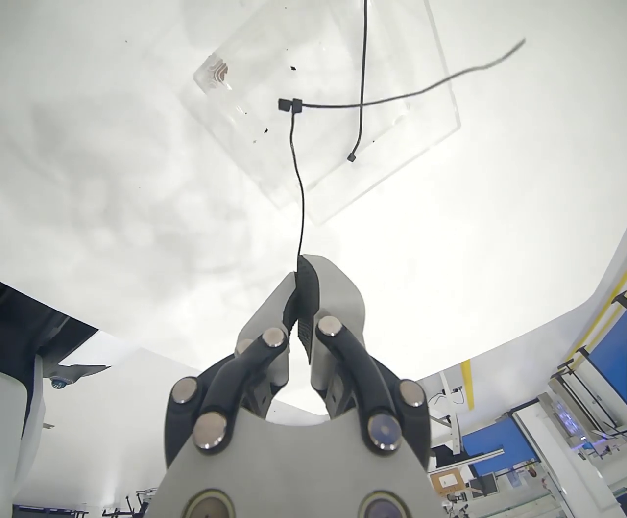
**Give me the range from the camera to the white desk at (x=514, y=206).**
around 8.9 in

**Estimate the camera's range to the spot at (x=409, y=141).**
around 6.6 in

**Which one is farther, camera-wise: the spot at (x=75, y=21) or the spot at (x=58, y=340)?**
the spot at (x=58, y=340)

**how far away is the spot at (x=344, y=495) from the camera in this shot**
around 1.8 in

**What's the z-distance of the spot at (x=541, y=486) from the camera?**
around 115.4 in

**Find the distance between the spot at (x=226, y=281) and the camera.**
around 8.6 in

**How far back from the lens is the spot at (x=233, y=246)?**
around 7.8 in

